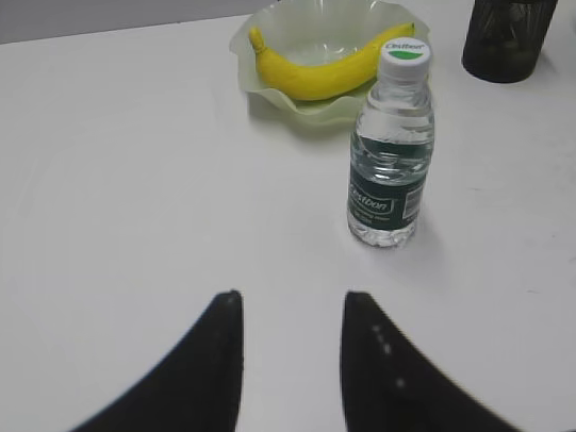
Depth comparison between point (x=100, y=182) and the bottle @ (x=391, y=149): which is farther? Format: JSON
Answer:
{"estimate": "point (x=100, y=182)"}
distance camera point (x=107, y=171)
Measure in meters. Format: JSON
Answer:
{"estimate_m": 0.506}
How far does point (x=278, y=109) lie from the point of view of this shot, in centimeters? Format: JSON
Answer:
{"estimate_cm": 55.8}
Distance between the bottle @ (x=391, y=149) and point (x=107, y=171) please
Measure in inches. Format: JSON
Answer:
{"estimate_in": 11.3}
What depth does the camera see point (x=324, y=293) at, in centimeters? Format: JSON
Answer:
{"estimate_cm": 40.8}
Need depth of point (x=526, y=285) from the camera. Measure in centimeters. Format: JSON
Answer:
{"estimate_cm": 40.6}
